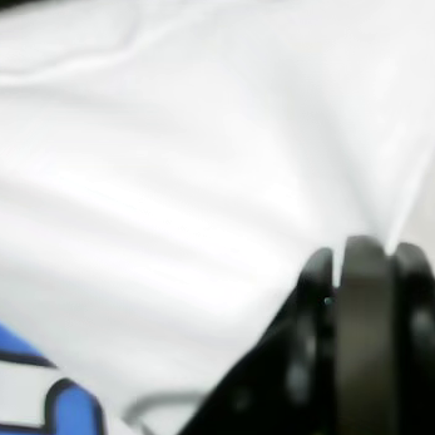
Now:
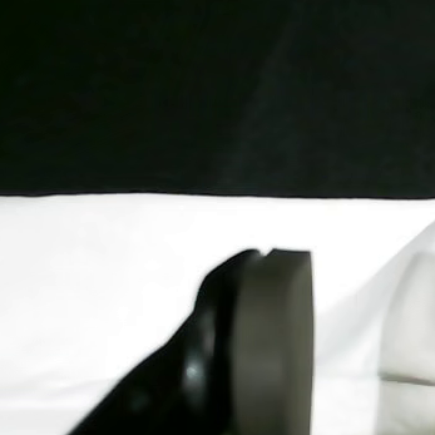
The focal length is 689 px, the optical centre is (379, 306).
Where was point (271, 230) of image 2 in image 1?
[169, 212]
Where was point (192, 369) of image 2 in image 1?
on the gripper
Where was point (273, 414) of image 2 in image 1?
on the gripper
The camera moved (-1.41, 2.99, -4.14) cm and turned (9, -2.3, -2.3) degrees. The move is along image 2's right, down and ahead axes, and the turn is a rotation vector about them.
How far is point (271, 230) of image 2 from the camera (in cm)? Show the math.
Same point in image 1: (169, 212)
Lens distortion: small
Without the rotation = (169, 212) rotated by (-9, 2.3, 2.3) degrees = (203, 314)
Disparity in y = 314 - 230 = 84 px
Pixels from centre = 314 - 306 = 8 px
Depth = (focal length · move down - pixels from centre · move ahead) / disparity = (689 · 2.99 - 8 · (-4.14)) / 84 = (2060.11 - (-33.12)) / 84 = 2093.23 / 84 = 24.9 cm
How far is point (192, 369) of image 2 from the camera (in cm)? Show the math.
Same point in image 1: it moves with the camera, so can't triangulate
Estimated depth ≈ 7.9 cm
